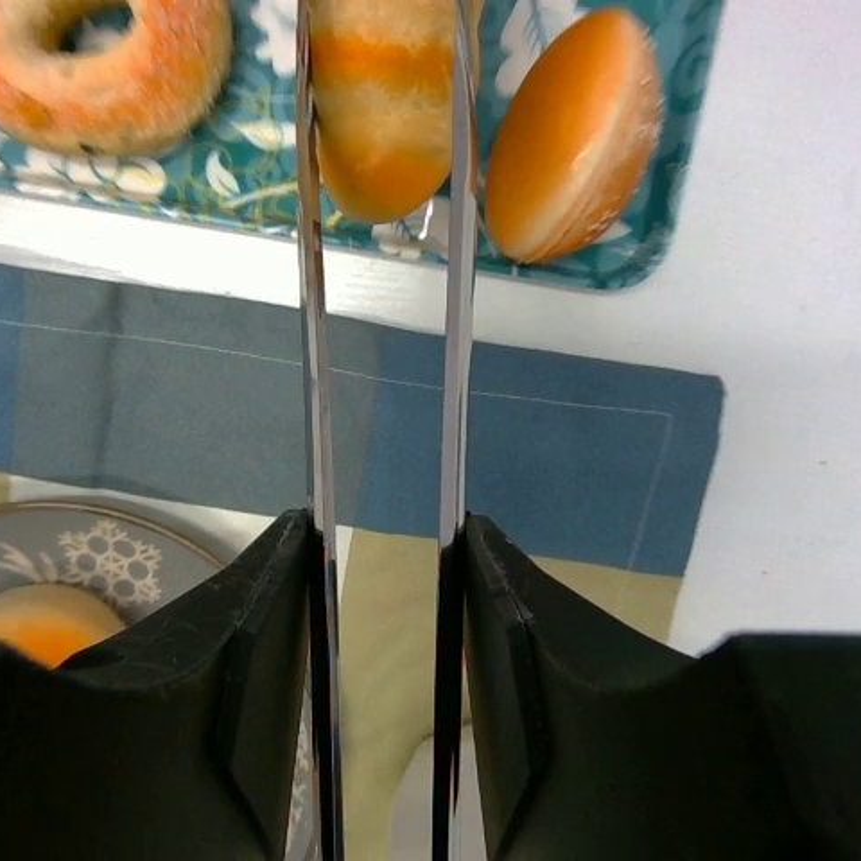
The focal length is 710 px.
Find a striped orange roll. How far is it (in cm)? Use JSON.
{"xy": [381, 110], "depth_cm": 18.5}
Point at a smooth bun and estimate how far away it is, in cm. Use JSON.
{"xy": [571, 133], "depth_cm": 21.8}
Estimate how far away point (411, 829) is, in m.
0.299
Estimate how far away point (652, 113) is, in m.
0.225
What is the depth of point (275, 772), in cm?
10.2
